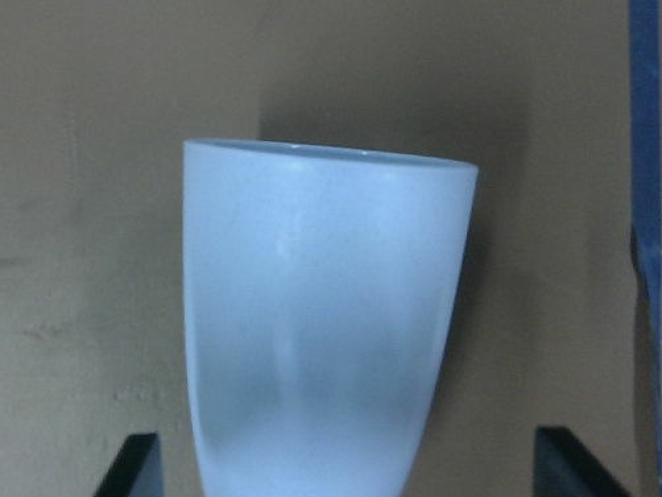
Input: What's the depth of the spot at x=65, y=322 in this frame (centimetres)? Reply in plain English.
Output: The camera sees the spot at x=65, y=322 at a depth of 20.8 cm.
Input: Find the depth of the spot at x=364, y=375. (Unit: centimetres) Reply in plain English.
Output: The spot at x=364, y=375 sits 14.7 cm from the camera.
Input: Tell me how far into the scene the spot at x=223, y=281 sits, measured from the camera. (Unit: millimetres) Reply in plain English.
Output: In this image, the depth of the spot at x=223, y=281 is roughly 146 mm.
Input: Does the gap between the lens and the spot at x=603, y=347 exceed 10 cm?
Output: yes
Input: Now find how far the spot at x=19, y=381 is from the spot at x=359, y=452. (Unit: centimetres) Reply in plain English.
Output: In the real scene, the spot at x=359, y=452 and the spot at x=19, y=381 are separated by 12.9 cm, point to point.
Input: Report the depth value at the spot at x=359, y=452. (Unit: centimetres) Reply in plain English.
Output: The distance between the lens and the spot at x=359, y=452 is 15.2 cm.
